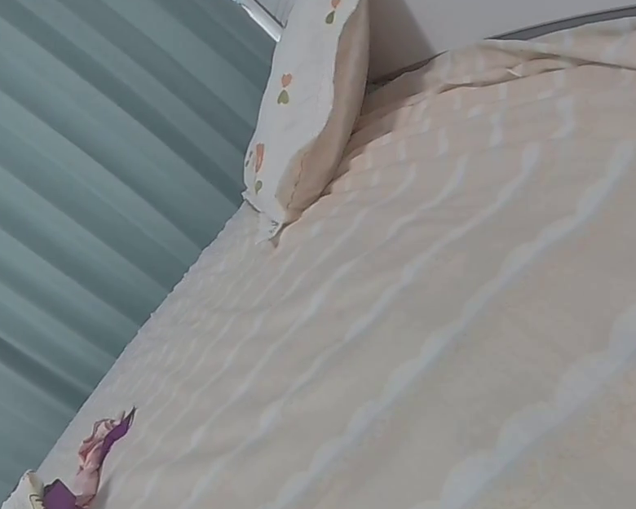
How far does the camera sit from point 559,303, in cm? 16.9 cm
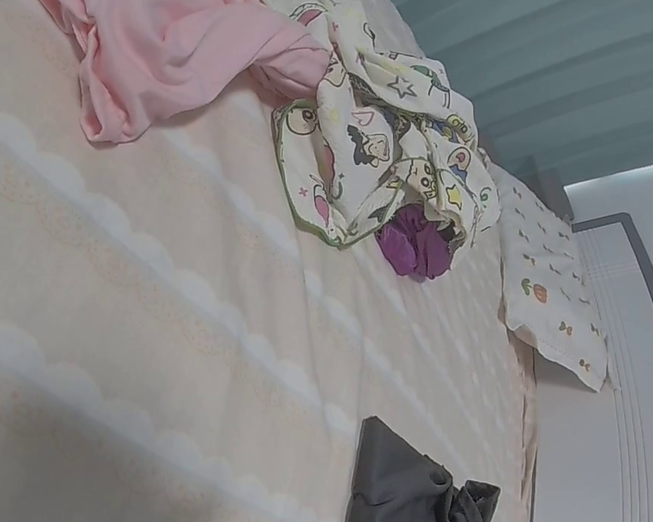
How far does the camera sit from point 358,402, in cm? 29.7 cm
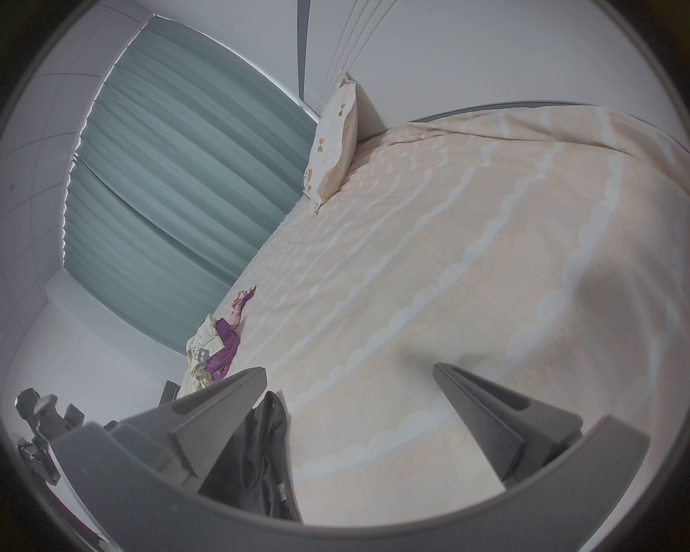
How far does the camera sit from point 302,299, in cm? 31.9 cm
